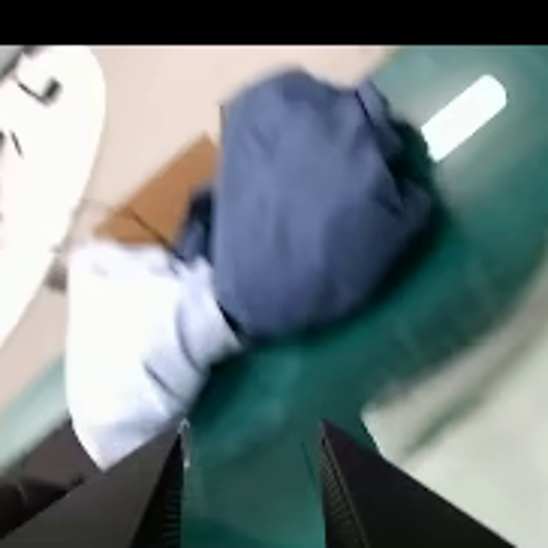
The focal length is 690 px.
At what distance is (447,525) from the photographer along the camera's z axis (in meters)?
0.109

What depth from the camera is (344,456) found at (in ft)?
0.456

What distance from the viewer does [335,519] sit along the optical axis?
142 millimetres

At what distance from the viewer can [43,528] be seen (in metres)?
0.106

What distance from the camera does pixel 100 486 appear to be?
120 mm

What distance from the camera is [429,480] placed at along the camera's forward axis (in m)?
0.366

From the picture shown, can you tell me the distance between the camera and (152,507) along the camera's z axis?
12.3 cm
